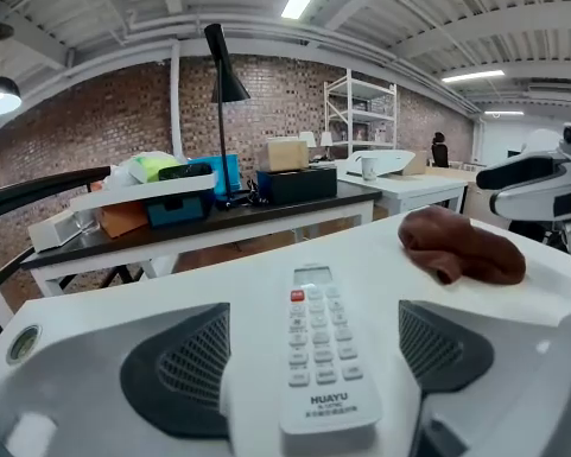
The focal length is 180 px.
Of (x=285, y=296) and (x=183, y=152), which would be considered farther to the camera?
(x=183, y=152)

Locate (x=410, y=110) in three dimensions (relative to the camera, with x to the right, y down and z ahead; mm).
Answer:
(2672, -2611, 2895)

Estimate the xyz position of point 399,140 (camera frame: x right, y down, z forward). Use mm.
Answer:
(2380, -1880, 3079)

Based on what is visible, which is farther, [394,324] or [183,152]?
[183,152]

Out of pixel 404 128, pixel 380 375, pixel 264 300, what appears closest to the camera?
pixel 380 375

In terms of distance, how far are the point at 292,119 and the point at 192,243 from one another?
2.62 meters

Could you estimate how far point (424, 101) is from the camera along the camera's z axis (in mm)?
2905

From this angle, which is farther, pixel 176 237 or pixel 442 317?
pixel 176 237

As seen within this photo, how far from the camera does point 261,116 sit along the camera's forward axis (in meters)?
2.29

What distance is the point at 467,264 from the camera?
5.12 inches

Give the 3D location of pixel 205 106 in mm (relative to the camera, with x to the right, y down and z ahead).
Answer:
(-1109, -1587, 2047)

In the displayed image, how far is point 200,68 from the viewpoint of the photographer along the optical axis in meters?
1.82

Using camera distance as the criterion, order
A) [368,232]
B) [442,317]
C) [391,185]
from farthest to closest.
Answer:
1. [391,185]
2. [368,232]
3. [442,317]

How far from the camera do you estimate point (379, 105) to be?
2.62m

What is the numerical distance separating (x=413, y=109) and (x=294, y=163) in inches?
175.47

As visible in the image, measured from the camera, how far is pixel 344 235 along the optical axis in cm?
26.6

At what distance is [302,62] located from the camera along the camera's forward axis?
2.10m

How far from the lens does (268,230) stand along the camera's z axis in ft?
1.56

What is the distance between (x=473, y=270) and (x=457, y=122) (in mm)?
6878

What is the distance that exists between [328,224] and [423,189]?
163.6 centimetres

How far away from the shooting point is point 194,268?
165.4 centimetres

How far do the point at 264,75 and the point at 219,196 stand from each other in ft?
8.16

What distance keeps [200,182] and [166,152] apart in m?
2.40
